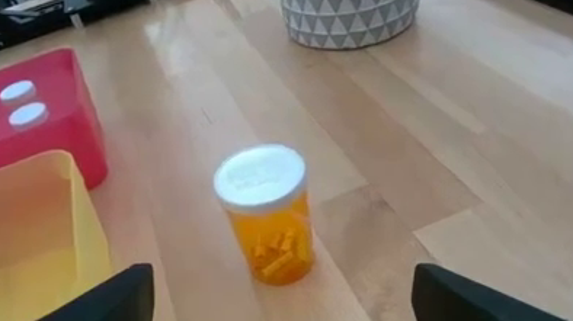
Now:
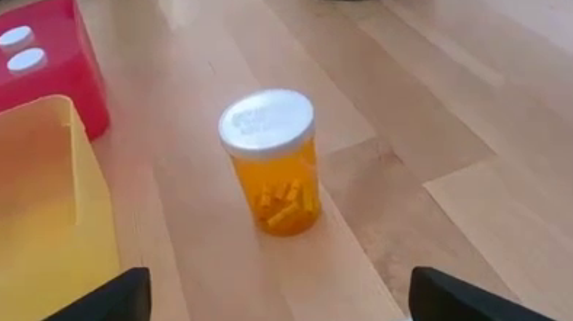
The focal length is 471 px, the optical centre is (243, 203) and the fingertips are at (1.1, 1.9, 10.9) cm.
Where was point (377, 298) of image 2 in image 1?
out of view
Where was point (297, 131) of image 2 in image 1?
[290, 187]
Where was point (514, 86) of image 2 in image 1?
[497, 134]
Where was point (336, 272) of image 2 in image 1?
[331, 320]
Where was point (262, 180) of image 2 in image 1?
[257, 232]
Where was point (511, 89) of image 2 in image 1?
[494, 137]
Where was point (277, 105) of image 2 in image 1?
[270, 160]
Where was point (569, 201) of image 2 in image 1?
[553, 246]
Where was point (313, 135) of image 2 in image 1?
[305, 189]
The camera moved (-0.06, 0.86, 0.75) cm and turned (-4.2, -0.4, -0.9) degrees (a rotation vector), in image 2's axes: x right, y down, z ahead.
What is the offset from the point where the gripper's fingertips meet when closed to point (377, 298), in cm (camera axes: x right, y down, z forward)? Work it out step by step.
Same point in image 1: out of view, so can't triangulate
Depth ≈ 21.6 cm
Right of the camera = (x - centre x) * depth / focal length = (377 - 243) * 21.6 / 471 = 6.1 cm
Down from the camera = (y - centre y) * depth / focal length = (298 - 203) * 21.6 / 471 = 4.4 cm
From the fingertips = (right, down, depth) - fingertips = (6.1, 4.4, 21.6) - (1.1, 1.9, 10.9) = (5.0, 2.5, 10.7) cm
Would the fingertips close on that exact spot? no
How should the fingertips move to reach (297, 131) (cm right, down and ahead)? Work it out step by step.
Same point in image 1: (290, 187)
Lens distortion: small
Corrected for the turn = (290, 187) rotated by (4.2, 0.4, 0.9) degrees = (294, 153)
Parallax in y = 153 - 131 = 22 px
Pixels from centre = 153 - 203 = -50 px
Depth = (focal length * move down - pixels from centre * move ahead) / parallax = (471 * 0.86 - (-50) * 0.75) / 22 = (405.06 - (-37.5)) / 22 = 442.56 / 22 = 20.1 cm
Right of the camera = (x - centre x) * depth / focal length = (297 - 243) * 20.1 / 471 = 2.3 cm
Down from the camera = (y - centre y) * depth / focal length = (131 - 203) * 20.1 / 471 = -3.1 cm
From the fingertips = (right, down, depth) - fingertips = (2.3, -3.1, 20.1) - (1.1, 1.9, 10.9) = (1.2, -5.0, 9.2) cm
Would the fingertips close on that exact spot? no
